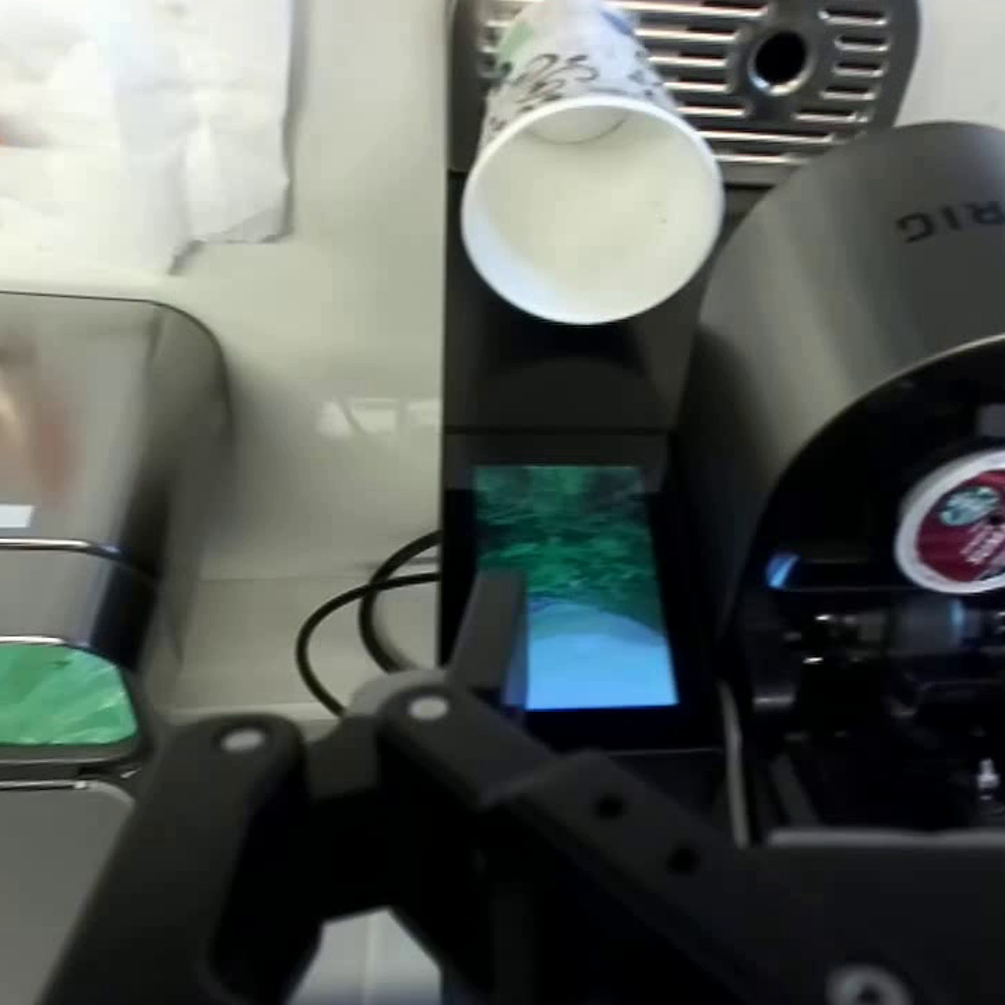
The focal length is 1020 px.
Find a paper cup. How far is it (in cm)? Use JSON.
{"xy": [591, 190], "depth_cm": 42.5}
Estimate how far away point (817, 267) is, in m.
0.264
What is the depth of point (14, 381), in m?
0.481
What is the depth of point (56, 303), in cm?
51.8
